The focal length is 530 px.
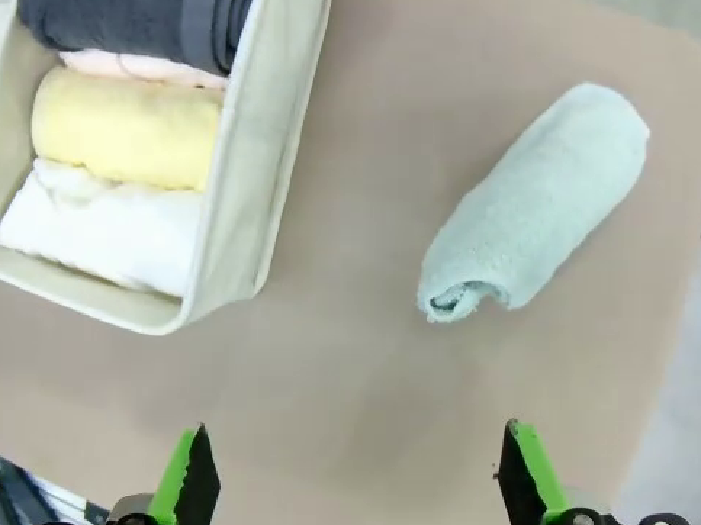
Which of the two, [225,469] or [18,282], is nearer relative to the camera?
[18,282]

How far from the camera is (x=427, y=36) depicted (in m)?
0.398

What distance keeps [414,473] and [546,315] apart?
0.182 m

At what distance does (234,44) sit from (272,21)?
2.7 cm

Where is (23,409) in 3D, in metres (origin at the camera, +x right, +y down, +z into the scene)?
(-0.373, 0.163, 0.504)

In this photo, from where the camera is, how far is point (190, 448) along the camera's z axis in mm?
124

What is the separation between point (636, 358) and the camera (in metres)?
0.405

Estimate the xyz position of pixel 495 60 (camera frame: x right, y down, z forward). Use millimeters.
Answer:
(116, -164, 392)

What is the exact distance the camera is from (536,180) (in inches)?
10.74

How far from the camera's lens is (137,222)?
0.359m

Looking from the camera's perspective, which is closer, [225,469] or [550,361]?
[550,361]

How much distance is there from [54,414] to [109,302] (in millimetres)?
262

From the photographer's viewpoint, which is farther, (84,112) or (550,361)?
(550,361)

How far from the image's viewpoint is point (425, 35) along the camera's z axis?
398mm

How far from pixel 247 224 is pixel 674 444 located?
1.501 metres

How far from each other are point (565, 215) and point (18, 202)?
1.291 feet

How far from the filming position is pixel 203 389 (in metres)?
0.462

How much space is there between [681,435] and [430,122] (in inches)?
55.63

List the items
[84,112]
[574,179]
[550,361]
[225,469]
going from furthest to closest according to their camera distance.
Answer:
1. [225,469]
2. [550,361]
3. [84,112]
4. [574,179]

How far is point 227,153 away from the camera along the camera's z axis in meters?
0.293

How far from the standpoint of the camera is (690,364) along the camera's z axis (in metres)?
1.262

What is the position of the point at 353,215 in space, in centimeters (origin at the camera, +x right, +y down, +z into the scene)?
(0.2, -3.8, 42.4)

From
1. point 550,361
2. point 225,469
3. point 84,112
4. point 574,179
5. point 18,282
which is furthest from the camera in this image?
point 225,469
